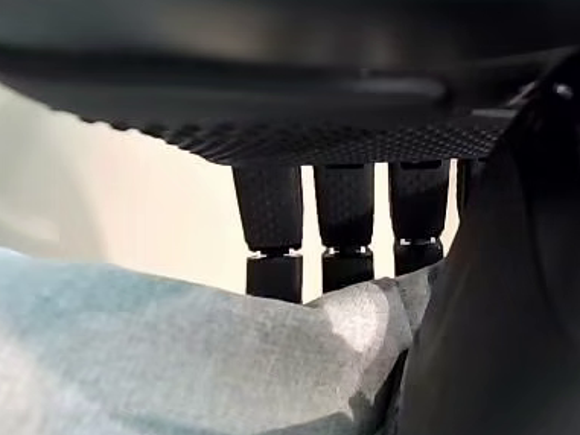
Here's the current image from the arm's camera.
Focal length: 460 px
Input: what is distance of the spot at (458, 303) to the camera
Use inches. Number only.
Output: 3
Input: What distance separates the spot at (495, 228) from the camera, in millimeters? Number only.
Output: 65
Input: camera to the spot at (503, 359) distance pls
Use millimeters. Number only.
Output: 67
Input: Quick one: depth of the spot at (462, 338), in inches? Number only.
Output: 3
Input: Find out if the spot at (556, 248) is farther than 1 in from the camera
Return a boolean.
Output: True
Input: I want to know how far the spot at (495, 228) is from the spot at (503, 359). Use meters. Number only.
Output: 0.02
